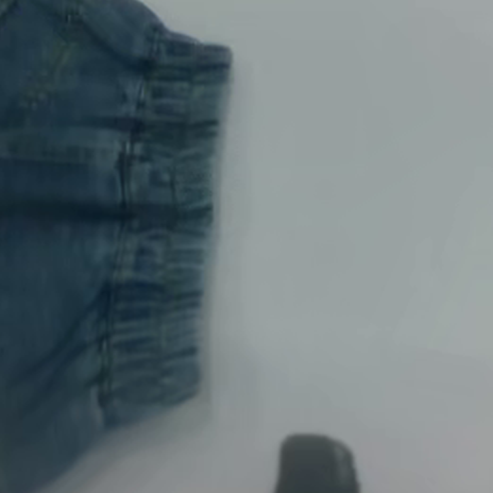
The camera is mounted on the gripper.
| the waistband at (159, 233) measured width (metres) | 0.04 |
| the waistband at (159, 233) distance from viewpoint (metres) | 0.53 |
